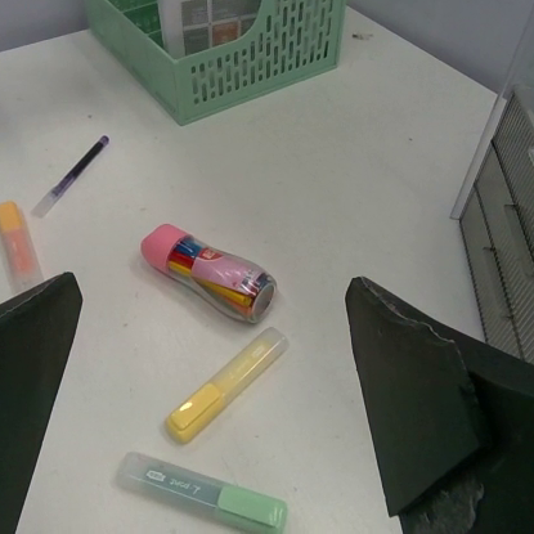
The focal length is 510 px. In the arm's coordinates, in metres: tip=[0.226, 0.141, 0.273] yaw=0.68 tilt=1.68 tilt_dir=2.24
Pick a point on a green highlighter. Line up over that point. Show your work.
Green highlighter: at (225, 502)
Going straight down, the gripper lands at: (224, 533)
Offset right in the image ~ 0.001 m
Offset up in the image ~ 0.014 m
Image right, in the arm's axes = (cos(yaw), sin(yaw)) = (cos(0.68), sin(0.68)) = (0.778, 0.629)
Image up, in the arm's axes = (-sin(yaw), cos(yaw)) = (-0.629, 0.778)
Move = offset right * image right + offset up * image up = 0.001 * (0.778, 0.629) + 0.014 * (-0.629, 0.778) = (-0.008, 0.012) m
New position = tip + move = (0.226, 0.141) + (-0.008, 0.012) = (0.218, 0.153) m
Length of the move = sqrt((-0.008)**2 + 0.012**2) = 0.014 m
Lined up before moving (within 0.02 m)? 0.014 < 0.02, so yes
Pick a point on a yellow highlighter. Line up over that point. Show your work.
Yellow highlighter: at (194, 414)
Going straight down, the gripper lands at: (224, 533)
Offset right in the image ~ -0.022 m
Offset up in the image ~ 0.074 m
Image right, in the arm's axes = (cos(yaw), sin(yaw)) = (cos(0.68), sin(0.68)) = (0.778, 0.629)
Image up, in the arm's axes = (-sin(yaw), cos(yaw)) = (-0.629, 0.778)
Move = offset right * image right + offset up * image up = -0.022 * (0.778, 0.629) + 0.074 * (-0.629, 0.778) = (-0.064, 0.044) m
New position = tip + move = (0.226, 0.141) + (-0.064, 0.044) = (0.162, 0.185) m
Length of the move = sqrt((-0.064)**2 + 0.044**2) = 0.078 m
Lined up before moving (within 0.02 m)? 0.078 >= 0.02, so no
